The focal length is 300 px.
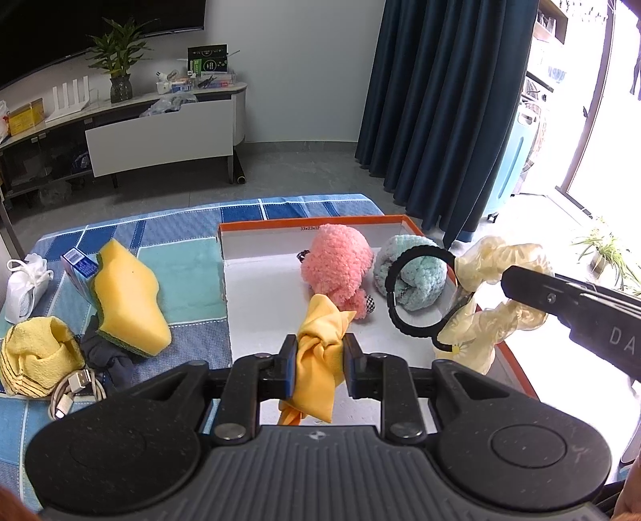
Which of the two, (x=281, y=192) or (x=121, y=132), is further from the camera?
(x=281, y=192)

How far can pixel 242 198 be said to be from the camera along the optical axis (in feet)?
3.948

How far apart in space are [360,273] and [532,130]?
4.175 ft

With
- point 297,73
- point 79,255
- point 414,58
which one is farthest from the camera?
point 297,73

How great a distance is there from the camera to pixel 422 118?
103.2 centimetres

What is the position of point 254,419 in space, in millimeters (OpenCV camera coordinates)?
(-16, 35, 65)

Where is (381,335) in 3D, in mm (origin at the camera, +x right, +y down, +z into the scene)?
(60, 59, 279)

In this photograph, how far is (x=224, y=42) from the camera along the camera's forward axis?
3.497ft

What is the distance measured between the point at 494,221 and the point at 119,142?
5.745ft

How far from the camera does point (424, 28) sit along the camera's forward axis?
0.858 metres

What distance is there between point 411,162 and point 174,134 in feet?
3.152

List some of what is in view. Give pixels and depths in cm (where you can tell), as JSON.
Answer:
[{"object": "TV cabinet", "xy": [160, 128], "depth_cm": 90.1}, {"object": "blue checked cloth", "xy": [188, 277], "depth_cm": 31.2}, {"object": "white USB cable", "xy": [74, 391]}, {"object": "dark sock", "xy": [106, 355], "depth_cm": 19.1}, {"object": "orange-rimmed box", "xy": [257, 289], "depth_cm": 30.6}, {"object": "knotted orange-yellow cloth", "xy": [319, 361], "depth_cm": 12.8}]

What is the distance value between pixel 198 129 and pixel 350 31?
3.231 feet

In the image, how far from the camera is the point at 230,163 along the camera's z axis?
4.005 feet

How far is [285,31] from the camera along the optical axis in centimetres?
111.6

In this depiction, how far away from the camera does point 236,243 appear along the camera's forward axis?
1.059 feet

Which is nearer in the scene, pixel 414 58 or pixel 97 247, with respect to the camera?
pixel 97 247

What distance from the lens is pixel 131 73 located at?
36.53 inches
